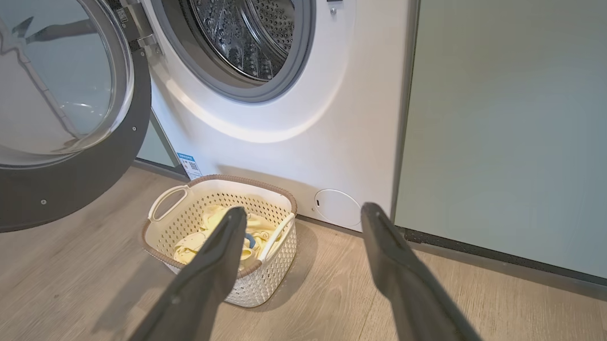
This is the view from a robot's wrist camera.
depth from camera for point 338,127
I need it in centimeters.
48.2 centimeters
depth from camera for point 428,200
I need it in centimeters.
48.9 centimeters
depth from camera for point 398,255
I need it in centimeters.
8.1 centimeters
